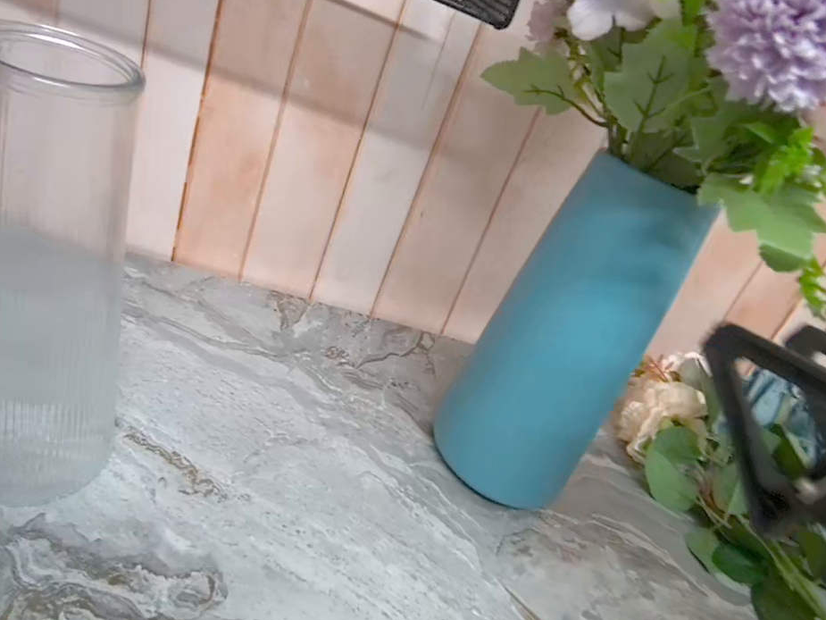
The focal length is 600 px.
**Question:** Making a two-panel strip of the blue vase and the green leaf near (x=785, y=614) arranged as they are in the photo, which panel goes on the left, the green leaf or the blue vase? Return JSON.
**Answer:** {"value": "the blue vase"}

**Question:** To carry something from the green leaf over to the blue vase, which direction in the camera image does the arm travel, left or right? Return JSON.
**Answer:** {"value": "left"}

